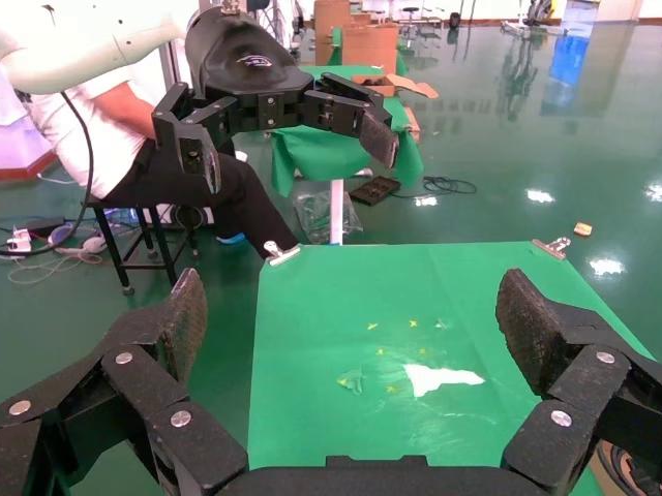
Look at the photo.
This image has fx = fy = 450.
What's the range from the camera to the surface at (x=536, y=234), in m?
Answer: I'd estimate 2.436 m.
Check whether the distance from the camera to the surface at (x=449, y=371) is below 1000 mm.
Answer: yep
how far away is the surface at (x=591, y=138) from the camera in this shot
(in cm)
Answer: Roughly 346.5 cm from the viewpoint.
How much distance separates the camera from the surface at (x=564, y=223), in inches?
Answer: It's roughly 98.7 in from the lens.
